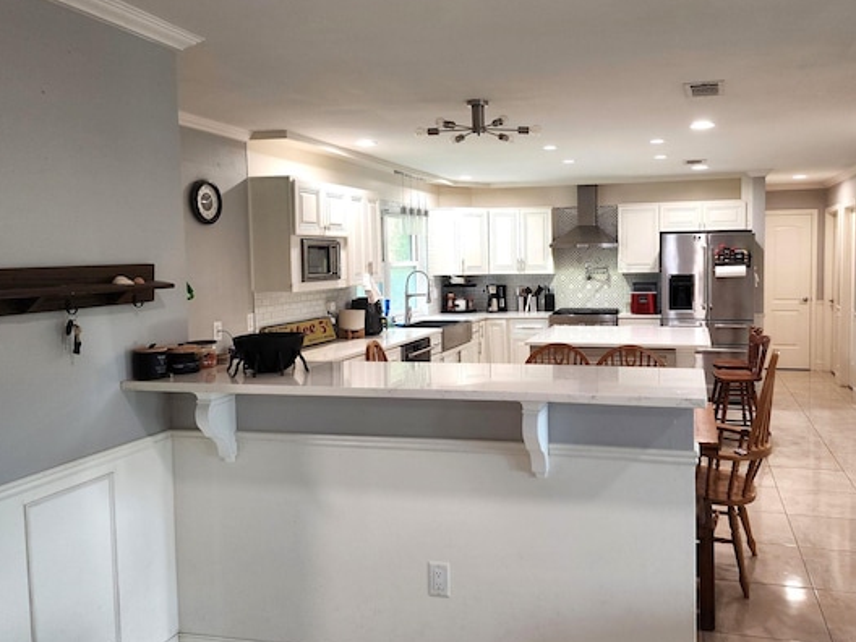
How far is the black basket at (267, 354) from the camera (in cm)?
263.9
